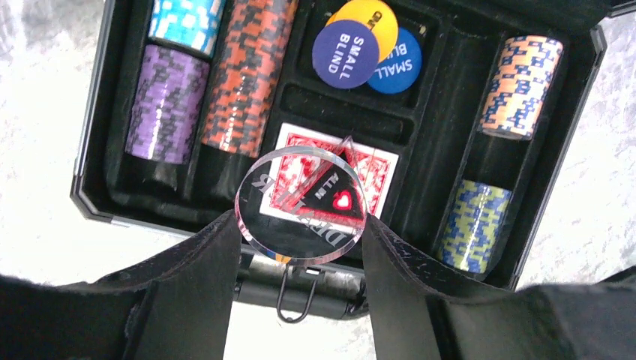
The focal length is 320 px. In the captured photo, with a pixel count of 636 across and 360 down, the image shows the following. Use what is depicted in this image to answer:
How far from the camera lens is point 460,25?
242mm

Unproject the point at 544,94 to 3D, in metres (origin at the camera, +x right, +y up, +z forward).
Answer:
(0.166, 0.063, 0.233)

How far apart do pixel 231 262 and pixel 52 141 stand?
0.205m

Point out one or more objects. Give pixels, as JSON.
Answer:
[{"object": "clear dealer button", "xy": [300, 214]}]

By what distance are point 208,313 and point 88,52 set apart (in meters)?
0.226

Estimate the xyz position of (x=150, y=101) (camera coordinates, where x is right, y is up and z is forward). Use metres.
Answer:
(-0.102, 0.049, 0.196)

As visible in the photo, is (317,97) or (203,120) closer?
(203,120)

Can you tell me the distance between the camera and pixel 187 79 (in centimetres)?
20.0

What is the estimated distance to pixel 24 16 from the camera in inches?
8.60

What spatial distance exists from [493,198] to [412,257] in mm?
179

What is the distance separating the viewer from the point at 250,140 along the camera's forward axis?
0.213 meters

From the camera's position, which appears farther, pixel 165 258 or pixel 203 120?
pixel 203 120

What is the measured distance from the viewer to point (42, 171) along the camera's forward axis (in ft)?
0.776

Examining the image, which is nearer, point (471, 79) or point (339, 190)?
point (339, 190)

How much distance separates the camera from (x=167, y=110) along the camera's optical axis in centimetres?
19.9

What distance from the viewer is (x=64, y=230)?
24.6 centimetres

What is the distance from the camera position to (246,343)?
283mm

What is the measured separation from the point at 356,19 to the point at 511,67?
0.117 metres
